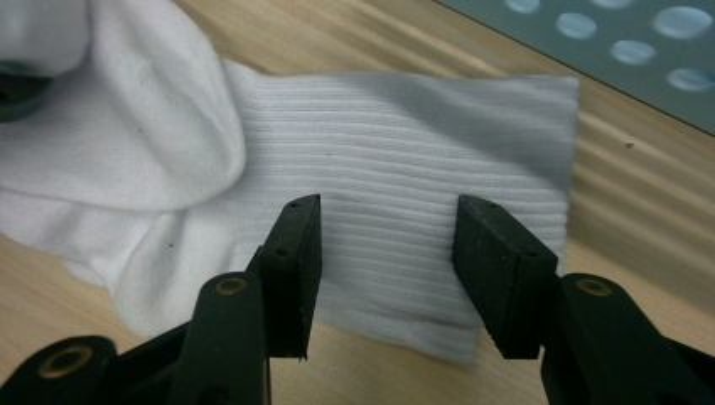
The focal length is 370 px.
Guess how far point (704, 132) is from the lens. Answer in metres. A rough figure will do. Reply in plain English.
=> Point (704, 132) appears at a camera distance of 0.11 m.
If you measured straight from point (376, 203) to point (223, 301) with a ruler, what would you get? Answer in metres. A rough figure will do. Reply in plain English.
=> As the crow flies, point (376, 203) to point (223, 301) is 0.06 m.
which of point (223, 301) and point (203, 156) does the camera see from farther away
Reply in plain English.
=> Depth comparison of point (223, 301) and point (203, 156): the farther is point (203, 156).
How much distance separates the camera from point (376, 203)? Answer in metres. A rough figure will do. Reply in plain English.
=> Relative to the camera, point (376, 203) sits at a depth of 0.11 m.
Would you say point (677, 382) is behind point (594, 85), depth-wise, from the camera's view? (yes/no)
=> no
